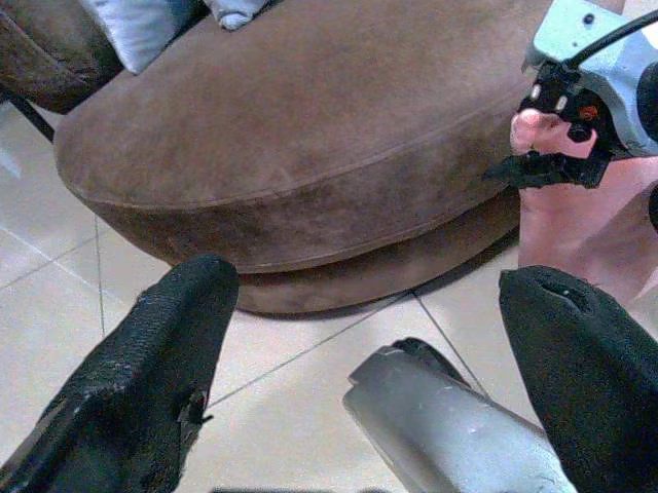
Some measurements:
Query: From where the camera stands, is the surface at (608, 397) or the surface at (601, 224) closer?
Result: the surface at (608, 397)
Query: the camera and the surface at (256, 45) less than 100 cm apart?
Result: yes
Query: Quick check: how far is the surface at (578, 256) from the surface at (344, 80)?
Result: about 30.1 cm
Query: Of the surface at (330, 319) and the surface at (171, 192), which one is farther from the camera?
Result: the surface at (330, 319)
Query: Along the viewing direction, how far away is the surface at (344, 80)?
Result: about 40.8 cm
Query: Tell me how far into the scene the surface at (578, 256) sits, measured from the camera.
Result: about 43.8 cm
Query: How far apart, point to point, are the surface at (601, 224) and the surface at (256, 45)?
Result: about 40.0 cm
